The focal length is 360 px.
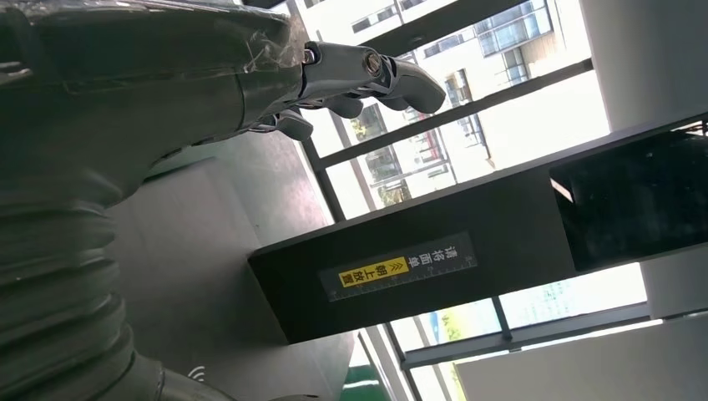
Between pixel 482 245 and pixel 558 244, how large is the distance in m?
0.089

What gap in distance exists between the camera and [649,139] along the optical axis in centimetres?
38.0

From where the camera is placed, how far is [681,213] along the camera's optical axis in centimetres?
39.3

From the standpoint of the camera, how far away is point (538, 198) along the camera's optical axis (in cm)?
42.1

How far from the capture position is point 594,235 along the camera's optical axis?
1.373ft

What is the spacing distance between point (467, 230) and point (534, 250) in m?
0.083

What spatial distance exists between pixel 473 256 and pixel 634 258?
0.182 meters

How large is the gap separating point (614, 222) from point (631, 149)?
0.084m

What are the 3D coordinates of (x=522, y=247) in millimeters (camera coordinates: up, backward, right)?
(-55, -439, 206)

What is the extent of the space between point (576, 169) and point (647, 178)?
0.240ft

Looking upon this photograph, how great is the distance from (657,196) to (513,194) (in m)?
0.151

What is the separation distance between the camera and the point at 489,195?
1.417ft

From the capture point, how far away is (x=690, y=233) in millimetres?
397

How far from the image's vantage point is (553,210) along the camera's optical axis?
42.1cm

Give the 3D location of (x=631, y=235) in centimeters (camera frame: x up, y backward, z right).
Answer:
(-3.7, -41.0, 32.0)

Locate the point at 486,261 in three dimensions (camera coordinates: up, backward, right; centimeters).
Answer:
(-7.4, -45.4, 16.6)

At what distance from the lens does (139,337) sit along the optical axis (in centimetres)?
32.3

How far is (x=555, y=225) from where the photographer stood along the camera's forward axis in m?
0.425
